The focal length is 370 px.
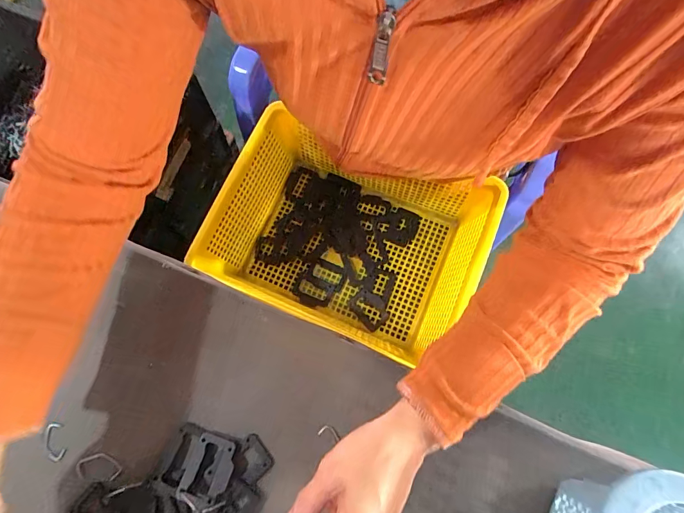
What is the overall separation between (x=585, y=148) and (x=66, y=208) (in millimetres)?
361

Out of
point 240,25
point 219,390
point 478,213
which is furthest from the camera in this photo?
point 478,213

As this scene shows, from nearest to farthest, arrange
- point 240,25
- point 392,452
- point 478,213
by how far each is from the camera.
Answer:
point 240,25 < point 392,452 < point 478,213

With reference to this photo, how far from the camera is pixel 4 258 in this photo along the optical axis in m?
0.251

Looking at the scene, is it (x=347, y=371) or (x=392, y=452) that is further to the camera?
(x=347, y=371)

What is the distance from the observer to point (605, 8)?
0.531 feet

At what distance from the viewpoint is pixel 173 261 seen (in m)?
0.381

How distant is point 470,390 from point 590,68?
0.674 feet

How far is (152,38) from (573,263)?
330mm

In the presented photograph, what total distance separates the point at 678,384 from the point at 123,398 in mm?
1334

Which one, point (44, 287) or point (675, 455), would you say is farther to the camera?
point (675, 455)

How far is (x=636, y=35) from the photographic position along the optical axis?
163mm

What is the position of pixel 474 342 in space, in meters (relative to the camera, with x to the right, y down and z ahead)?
(0.100, 0.064, 0.278)

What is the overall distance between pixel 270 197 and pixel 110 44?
318 mm

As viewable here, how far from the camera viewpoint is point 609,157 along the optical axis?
22.7 cm

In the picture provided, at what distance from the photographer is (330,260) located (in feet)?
1.678

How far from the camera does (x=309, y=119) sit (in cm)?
28.5

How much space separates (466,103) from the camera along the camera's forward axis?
9.00 inches

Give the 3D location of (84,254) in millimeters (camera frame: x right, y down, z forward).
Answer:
(-196, -2, 282)

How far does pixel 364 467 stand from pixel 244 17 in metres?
0.285

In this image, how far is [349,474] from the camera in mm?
252

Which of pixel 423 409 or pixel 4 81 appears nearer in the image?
pixel 423 409

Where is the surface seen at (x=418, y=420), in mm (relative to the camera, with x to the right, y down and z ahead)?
(53, 115, 259)
